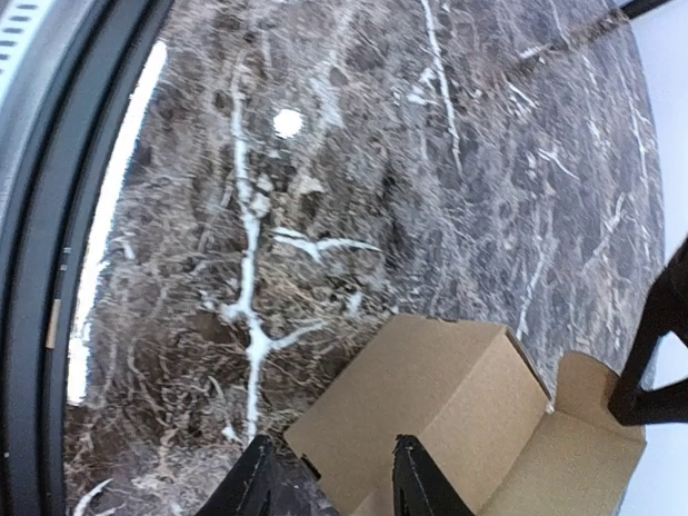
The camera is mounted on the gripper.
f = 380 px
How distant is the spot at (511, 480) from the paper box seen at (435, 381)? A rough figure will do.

65 mm

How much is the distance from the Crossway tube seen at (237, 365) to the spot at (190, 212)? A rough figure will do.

This photo doesn't show any Crossway tube.

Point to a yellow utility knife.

I can't see the yellow utility knife here.

